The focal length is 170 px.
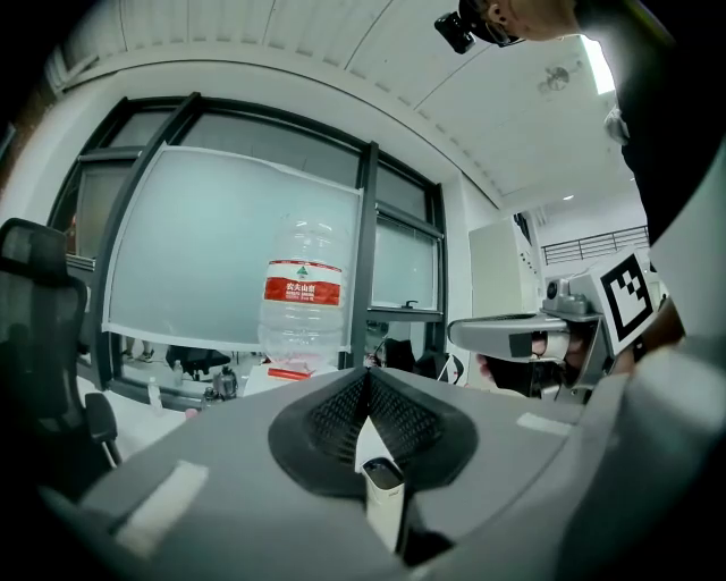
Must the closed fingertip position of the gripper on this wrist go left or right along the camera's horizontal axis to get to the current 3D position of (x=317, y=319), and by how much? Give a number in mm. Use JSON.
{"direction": "left", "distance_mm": 124}

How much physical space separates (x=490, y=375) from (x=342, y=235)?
45.6 centimetres

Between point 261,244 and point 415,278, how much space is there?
120.4cm

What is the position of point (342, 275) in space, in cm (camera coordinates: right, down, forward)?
(-6.2, -3.2, 45.5)

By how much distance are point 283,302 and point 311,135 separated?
156.2cm

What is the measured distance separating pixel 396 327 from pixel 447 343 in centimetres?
48.4

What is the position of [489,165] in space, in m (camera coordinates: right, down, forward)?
(1.499, -1.479, 1.536)

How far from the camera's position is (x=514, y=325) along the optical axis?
109 mm

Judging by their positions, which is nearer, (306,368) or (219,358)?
(306,368)

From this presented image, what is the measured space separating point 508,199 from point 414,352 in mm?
2558

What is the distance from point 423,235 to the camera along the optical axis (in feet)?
5.05

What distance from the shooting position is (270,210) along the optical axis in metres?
0.93

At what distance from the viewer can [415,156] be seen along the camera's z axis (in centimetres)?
139.6

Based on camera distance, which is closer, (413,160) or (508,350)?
(508,350)

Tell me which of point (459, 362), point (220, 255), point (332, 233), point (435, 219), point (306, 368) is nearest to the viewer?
point (306, 368)

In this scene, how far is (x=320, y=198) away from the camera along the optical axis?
3.582ft

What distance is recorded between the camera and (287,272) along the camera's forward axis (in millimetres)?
379

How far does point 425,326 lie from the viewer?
5.464 feet

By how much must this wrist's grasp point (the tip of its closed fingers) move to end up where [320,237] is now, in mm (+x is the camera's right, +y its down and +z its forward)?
(-124, -182, 317)

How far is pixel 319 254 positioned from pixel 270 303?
0.553ft

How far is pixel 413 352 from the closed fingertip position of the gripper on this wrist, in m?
1.65

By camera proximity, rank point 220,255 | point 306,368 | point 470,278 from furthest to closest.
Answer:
point 470,278 > point 220,255 > point 306,368

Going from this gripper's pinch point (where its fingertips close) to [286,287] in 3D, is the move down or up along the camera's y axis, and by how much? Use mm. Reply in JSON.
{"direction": "up", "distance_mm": 52}

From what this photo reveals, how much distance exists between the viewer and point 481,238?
1.28m

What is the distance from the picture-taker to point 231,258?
31.87 inches

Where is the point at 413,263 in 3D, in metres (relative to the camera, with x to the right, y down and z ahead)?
(0.424, -0.207, 1.469)

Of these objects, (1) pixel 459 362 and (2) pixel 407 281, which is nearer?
(1) pixel 459 362
